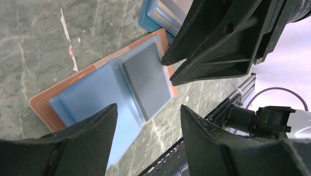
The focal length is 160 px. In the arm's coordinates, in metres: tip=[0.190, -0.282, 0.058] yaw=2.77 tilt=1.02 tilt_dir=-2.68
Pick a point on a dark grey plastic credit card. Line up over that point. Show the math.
Dark grey plastic credit card: pixel (146, 82)
Going straight down, the gripper lands at: (125, 100)
Error right in the image ≈ 0.030 m
Error up in the image ≈ 0.017 m
Image right, in the arm's axes = (cos(yaw), sin(yaw)) = (cos(2.77), sin(2.77)) = (-0.932, 0.363)
Image up, in the arm's axes = (-sin(yaw), cos(yaw)) = (-0.363, -0.932)
Move = error right × image right + error up × image up = 0.030 × (-0.932, 0.363) + 0.017 × (-0.363, -0.932) = (-0.034, -0.005) m
New position = tip + move = (0.190, -0.282) + (-0.034, -0.005) = (0.156, -0.287) m
Distance to move = √((-0.034)² + (-0.005)²) = 0.034 m
Lined up already (within 0.02 m)? 0.034 ≥ 0.02, so no
